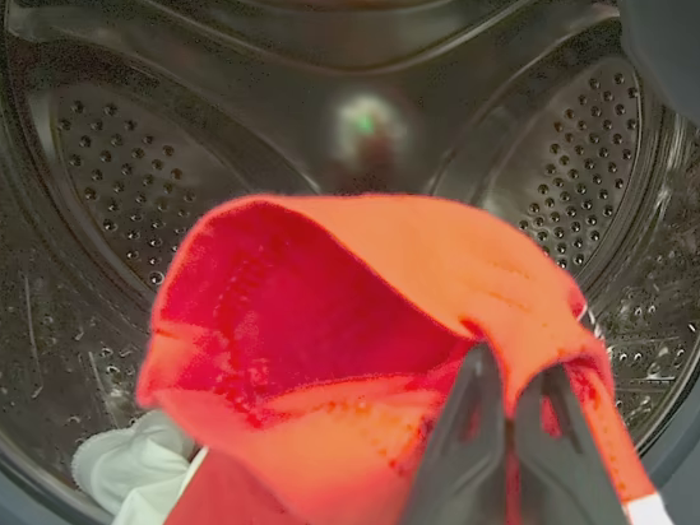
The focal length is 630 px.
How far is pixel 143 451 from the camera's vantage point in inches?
10.69

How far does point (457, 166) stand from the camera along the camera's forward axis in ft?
1.466

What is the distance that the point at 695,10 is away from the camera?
12.7 cm

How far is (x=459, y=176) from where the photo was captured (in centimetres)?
44.8

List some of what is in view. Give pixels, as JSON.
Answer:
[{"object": "crumpled red clothes", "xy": [311, 338]}]
